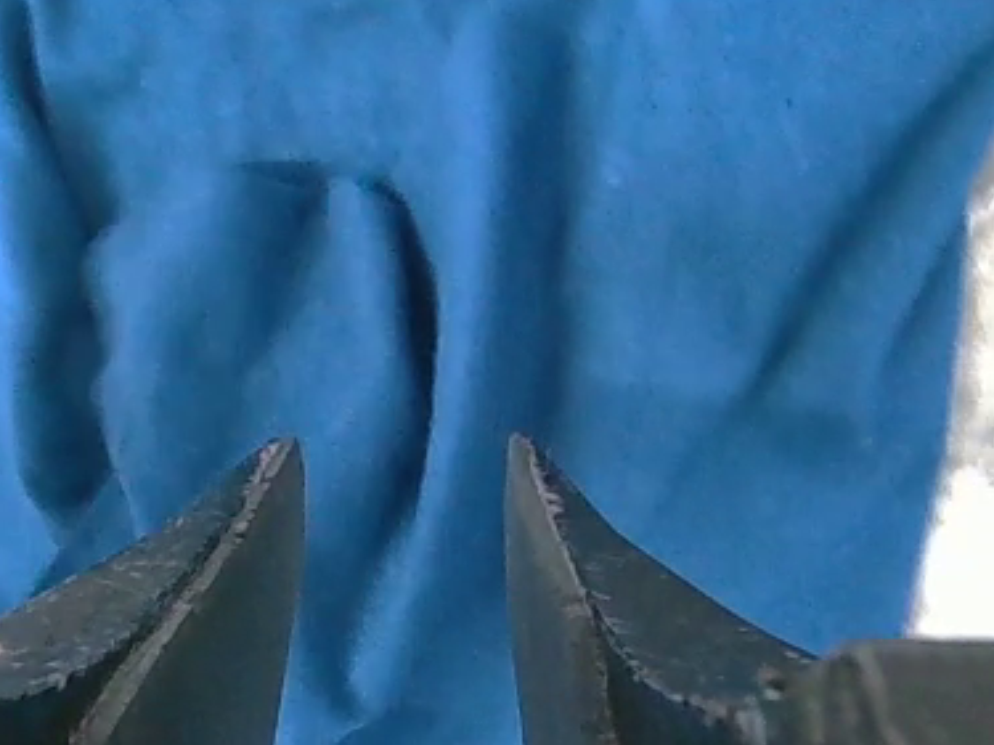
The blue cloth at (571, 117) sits 7.8 centimeters from the gripper's fingertips.
